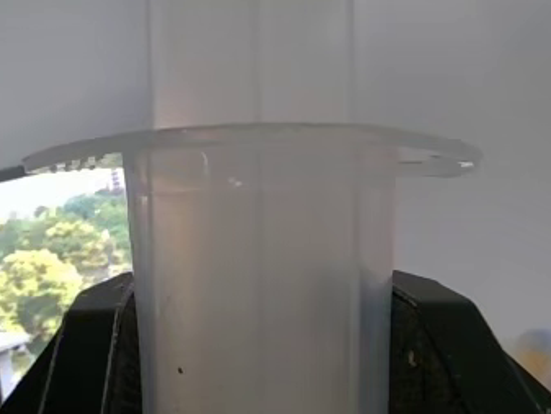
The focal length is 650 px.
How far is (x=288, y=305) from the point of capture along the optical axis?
0.080 metres

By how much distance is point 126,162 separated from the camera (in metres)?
0.081

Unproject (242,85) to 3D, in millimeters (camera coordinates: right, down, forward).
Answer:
(-5, -16, 87)

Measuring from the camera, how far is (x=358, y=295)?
0.082m

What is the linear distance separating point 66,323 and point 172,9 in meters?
0.044

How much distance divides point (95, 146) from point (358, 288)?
0.122ft

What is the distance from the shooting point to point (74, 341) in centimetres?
7.4

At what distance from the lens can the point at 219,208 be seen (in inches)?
3.16

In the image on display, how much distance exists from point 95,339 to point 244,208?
24 millimetres

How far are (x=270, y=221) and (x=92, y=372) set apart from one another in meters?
0.028

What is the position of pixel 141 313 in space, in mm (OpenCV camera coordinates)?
(-18, 14, 84)

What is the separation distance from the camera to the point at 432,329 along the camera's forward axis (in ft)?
0.254

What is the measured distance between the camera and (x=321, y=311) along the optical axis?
0.080m

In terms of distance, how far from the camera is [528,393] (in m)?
0.068

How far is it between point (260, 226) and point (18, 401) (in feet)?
0.114

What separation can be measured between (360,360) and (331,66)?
39mm

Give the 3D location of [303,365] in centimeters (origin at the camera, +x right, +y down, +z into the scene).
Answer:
(0.3, 2.0, 8.0)

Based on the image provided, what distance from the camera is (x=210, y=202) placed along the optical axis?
0.080 metres
